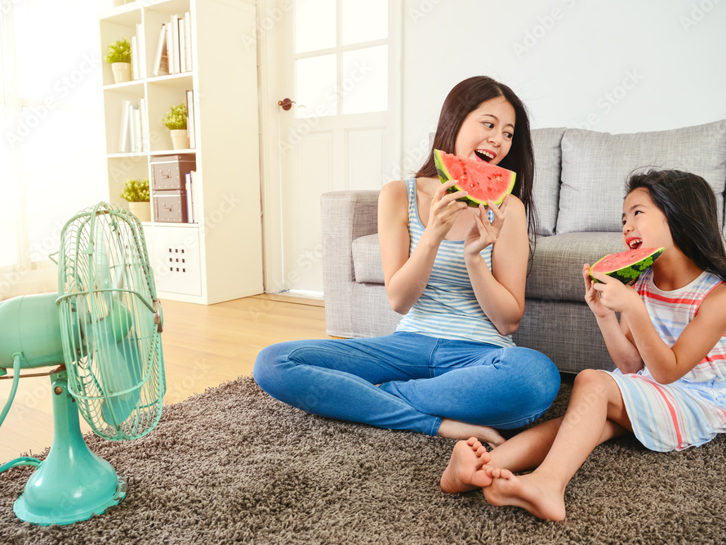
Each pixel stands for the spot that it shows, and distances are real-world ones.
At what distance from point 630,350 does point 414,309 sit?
0.59m

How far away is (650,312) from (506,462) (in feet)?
1.88

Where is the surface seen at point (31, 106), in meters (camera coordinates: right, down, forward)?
(-2.23, -1.12, 3.66)

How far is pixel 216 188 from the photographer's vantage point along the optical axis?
3.49 metres

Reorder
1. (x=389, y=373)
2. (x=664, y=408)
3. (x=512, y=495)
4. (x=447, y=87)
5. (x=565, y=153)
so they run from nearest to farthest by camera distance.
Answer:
1. (x=512, y=495)
2. (x=664, y=408)
3. (x=389, y=373)
4. (x=565, y=153)
5. (x=447, y=87)

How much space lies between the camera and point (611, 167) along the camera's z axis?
239 cm

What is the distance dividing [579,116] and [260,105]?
214 centimetres

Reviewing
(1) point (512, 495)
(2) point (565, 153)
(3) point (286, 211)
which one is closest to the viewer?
(1) point (512, 495)

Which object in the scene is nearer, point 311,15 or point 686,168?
point 686,168

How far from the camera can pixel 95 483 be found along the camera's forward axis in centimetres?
109

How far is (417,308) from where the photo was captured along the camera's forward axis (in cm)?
160

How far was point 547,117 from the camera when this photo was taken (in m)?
2.97

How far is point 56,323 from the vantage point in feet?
3.38

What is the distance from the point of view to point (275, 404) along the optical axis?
1.68 meters

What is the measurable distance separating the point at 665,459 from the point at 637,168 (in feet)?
4.65

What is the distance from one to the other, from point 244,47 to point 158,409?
10.5 feet

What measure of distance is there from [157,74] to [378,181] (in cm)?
164

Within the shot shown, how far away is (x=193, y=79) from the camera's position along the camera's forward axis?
345 centimetres

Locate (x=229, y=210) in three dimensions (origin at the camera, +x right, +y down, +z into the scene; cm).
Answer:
(-89, -41, 361)

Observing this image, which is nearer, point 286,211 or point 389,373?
point 389,373

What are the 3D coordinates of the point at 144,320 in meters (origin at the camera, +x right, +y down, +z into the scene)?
(-0.41, 0.09, 1.03)

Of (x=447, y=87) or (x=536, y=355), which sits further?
(x=447, y=87)

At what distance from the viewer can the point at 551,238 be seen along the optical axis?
2.11 m
